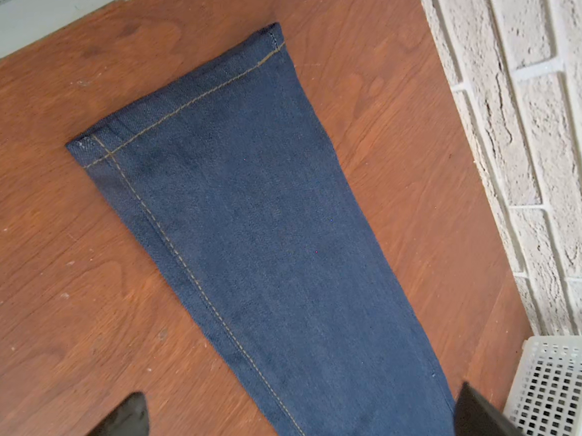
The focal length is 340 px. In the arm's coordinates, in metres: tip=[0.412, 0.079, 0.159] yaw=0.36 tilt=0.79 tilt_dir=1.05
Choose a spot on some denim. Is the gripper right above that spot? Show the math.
Denim: pixel (212, 161)
Where the gripper would land: (152, 303)
Error right in the picture ~ 0.036 m
Error up in the picture ~ 0.085 m
Picture right, in the arm's axes = (cos(yaw), sin(yaw)) = (cos(0.36), sin(0.36)) = (0.936, 0.352)
Picture up, in the arm's axes = (-sin(yaw), cos(yaw)) = (-0.352, 0.936)
Move = error right * picture right + error up * picture up = 0.036 * (0.936, 0.352) + 0.085 * (-0.352, 0.936) = (0.004, 0.092) m
Goal = tip + move = (0.412, 0.079) + (0.004, 0.092) = (0.416, 0.171) m
Distance to move = sqrt(0.004**2 + 0.092**2) = 0.092 m
Lined up (within 0.02 m)? 0.092 >= 0.02, so no
